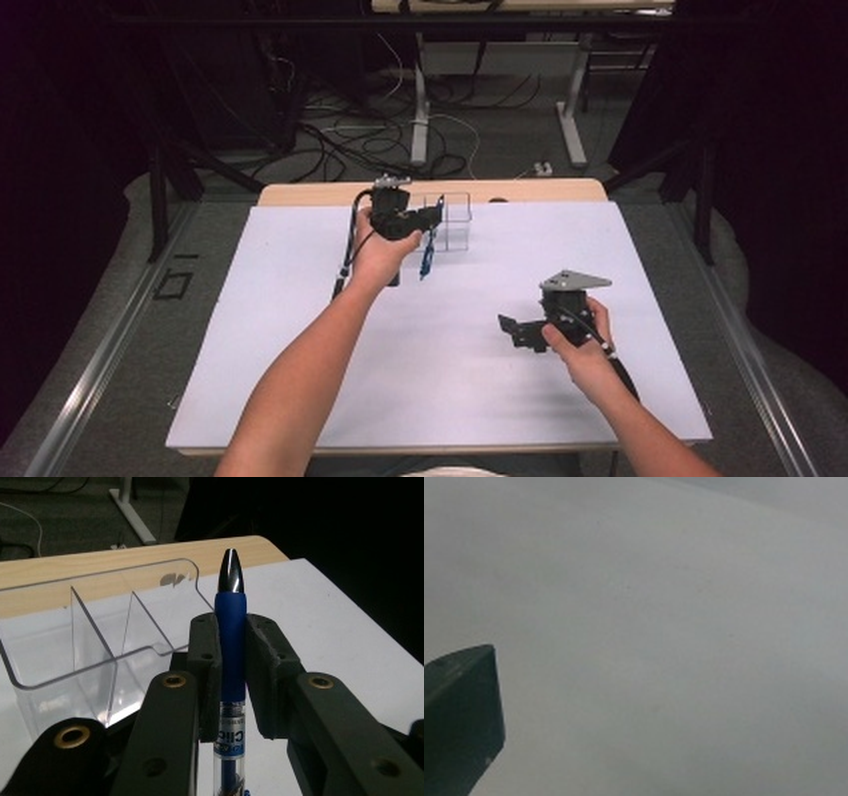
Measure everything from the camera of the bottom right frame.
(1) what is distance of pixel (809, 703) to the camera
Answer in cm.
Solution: 17.0 cm
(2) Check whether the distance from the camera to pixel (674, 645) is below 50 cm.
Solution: Yes
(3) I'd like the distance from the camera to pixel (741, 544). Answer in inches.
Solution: 8.9 in
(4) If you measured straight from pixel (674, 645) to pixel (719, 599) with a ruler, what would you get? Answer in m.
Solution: 0.034 m
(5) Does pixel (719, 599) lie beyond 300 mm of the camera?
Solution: No
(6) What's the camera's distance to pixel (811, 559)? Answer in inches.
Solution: 8.3 in
